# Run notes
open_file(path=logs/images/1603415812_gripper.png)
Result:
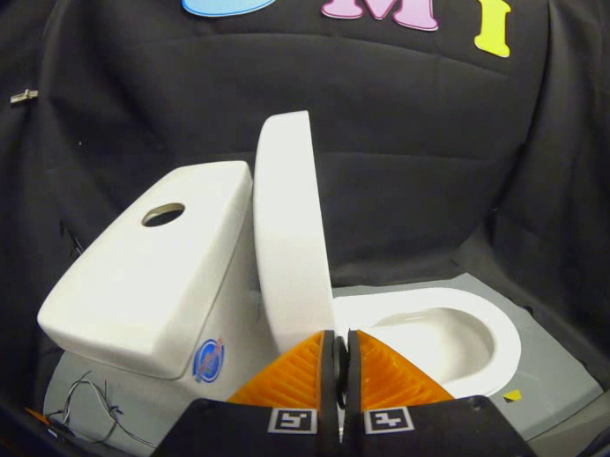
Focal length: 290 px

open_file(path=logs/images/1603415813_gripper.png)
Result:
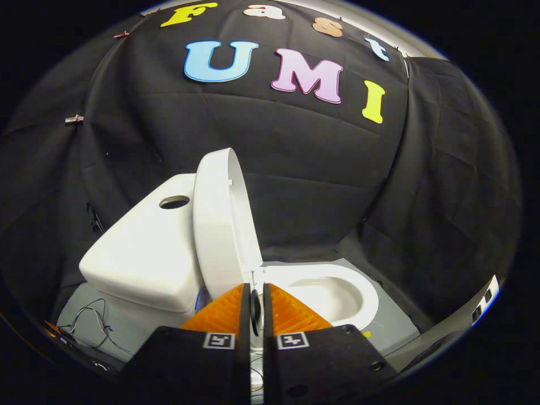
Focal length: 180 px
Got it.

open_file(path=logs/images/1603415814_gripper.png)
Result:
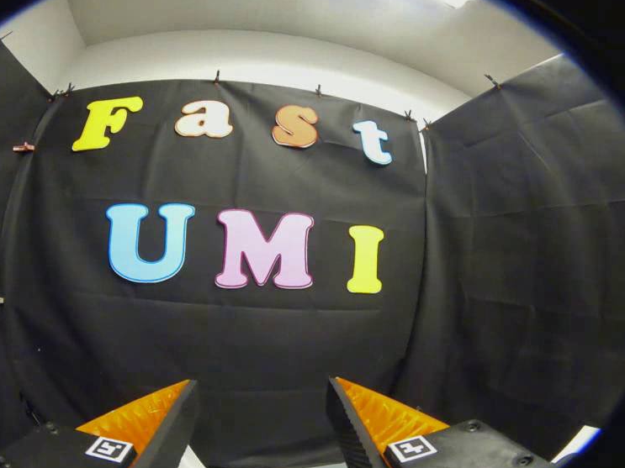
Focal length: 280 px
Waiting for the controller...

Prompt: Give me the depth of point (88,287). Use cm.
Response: 74.7 centimetres.

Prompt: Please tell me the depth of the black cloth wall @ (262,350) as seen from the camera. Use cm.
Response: 90.7 centimetres.

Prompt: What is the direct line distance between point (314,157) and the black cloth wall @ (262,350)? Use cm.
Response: 94.6 centimetres.

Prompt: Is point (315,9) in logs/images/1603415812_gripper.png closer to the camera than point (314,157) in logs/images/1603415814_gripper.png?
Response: Yes.

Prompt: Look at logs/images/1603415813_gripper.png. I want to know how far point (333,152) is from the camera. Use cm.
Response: 88.7 centimetres.

